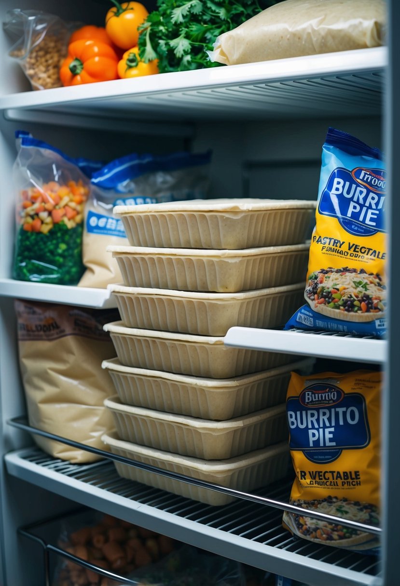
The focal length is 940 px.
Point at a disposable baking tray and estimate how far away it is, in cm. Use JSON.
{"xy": [201, 390], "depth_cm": 116.2}
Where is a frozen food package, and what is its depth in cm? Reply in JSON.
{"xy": [346, 243], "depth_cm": 105.1}
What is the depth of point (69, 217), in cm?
132.0
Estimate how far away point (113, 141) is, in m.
1.51
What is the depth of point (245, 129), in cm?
149.3
